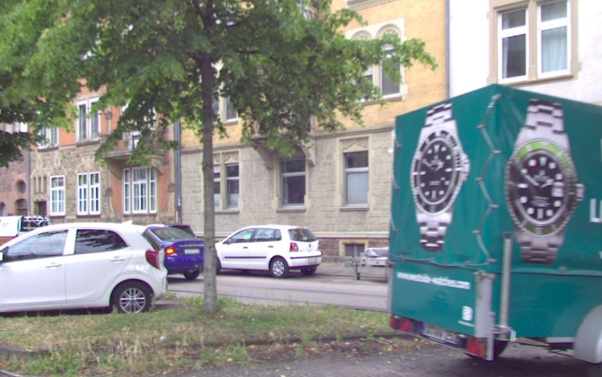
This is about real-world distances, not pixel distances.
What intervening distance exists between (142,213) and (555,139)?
22287mm

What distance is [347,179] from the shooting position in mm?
19073

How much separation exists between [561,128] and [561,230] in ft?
2.40

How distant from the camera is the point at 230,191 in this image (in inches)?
976

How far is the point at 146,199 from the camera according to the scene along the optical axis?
959 inches

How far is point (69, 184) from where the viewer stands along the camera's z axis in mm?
28068

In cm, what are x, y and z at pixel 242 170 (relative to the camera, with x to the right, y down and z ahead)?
(-227, -69, 2146)

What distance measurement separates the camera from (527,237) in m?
3.93

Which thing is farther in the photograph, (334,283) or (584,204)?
(334,283)

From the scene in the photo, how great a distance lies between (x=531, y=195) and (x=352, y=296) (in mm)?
7379

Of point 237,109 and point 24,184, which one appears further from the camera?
point 24,184

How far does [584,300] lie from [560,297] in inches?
10.4

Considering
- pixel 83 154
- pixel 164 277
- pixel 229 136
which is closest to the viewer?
pixel 164 277

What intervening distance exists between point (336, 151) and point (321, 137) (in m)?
0.80

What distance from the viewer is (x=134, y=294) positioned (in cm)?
852

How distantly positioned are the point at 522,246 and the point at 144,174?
82.5 feet

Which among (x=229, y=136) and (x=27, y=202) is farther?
(x=27, y=202)

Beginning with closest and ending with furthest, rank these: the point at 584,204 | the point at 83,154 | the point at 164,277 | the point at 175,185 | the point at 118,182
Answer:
the point at 584,204 < the point at 164,277 < the point at 175,185 < the point at 118,182 < the point at 83,154

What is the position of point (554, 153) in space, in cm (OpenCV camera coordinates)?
(186, -25, 408)

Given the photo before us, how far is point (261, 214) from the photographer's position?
2084 cm

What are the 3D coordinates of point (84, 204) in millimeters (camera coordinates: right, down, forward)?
(-10973, 772, 27754)

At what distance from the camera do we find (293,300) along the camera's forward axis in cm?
1054

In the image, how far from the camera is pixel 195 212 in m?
22.8
